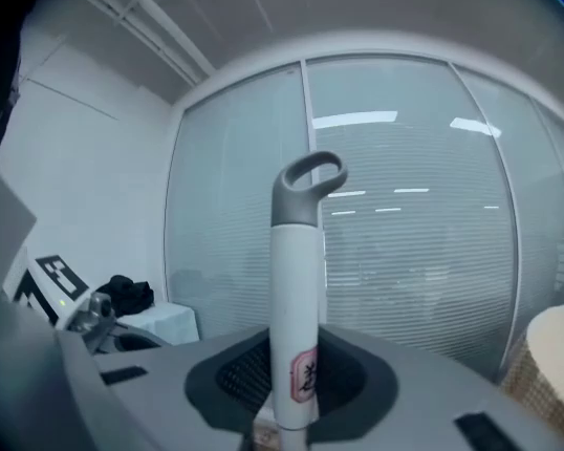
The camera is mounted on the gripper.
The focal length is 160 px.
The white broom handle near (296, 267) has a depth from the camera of 2.9 in.
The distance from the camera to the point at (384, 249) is 22.4 in.
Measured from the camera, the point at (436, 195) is 20.1 in away.
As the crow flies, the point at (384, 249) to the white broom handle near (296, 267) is 25.5 in.
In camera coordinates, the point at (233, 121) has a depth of 37.9 in.
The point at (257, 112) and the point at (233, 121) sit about 7.0 in from each other.
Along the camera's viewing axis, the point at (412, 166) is 22.2 in out.
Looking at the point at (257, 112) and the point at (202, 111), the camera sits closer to the point at (257, 112).
